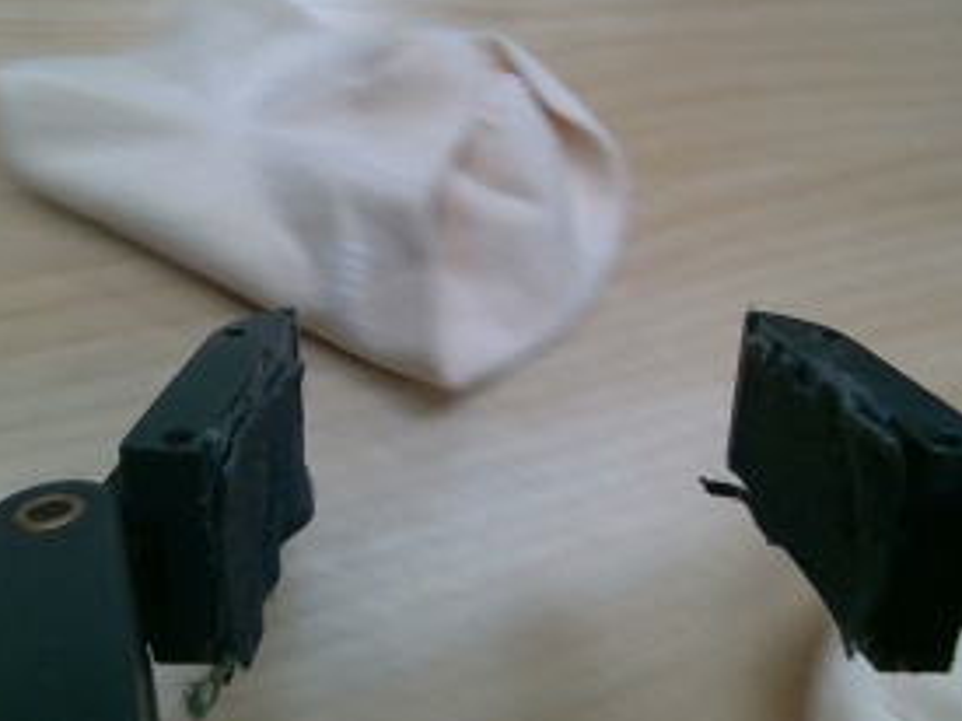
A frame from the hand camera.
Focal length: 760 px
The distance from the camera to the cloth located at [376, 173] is 14.1 cm.
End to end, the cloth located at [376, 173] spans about 11.1 cm.
